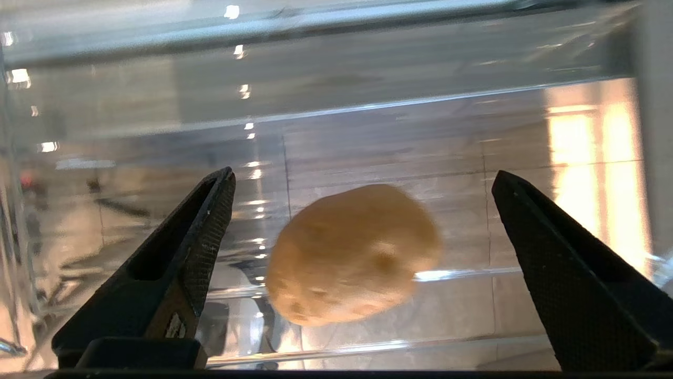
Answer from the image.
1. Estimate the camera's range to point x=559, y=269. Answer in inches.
3.3
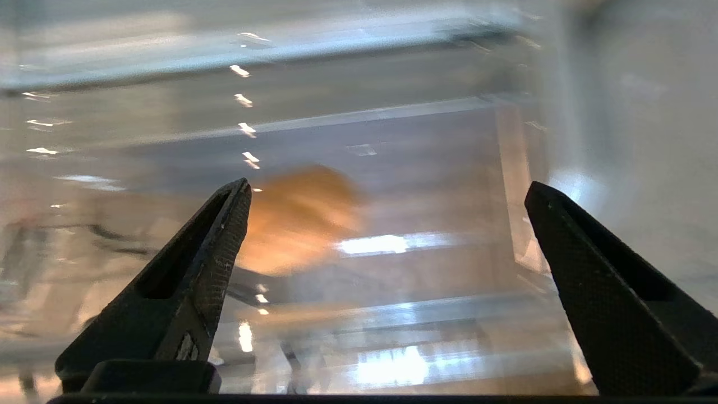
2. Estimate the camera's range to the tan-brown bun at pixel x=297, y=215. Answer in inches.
8.7
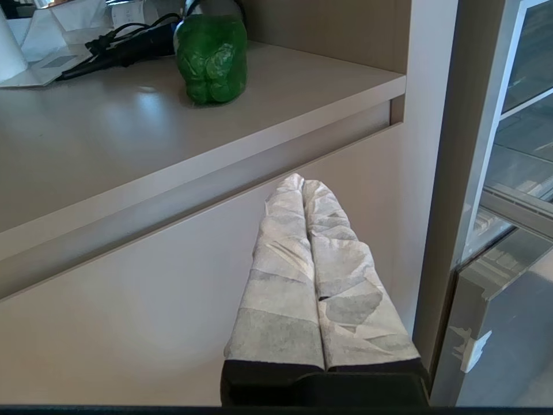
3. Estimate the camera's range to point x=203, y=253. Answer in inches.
12.9
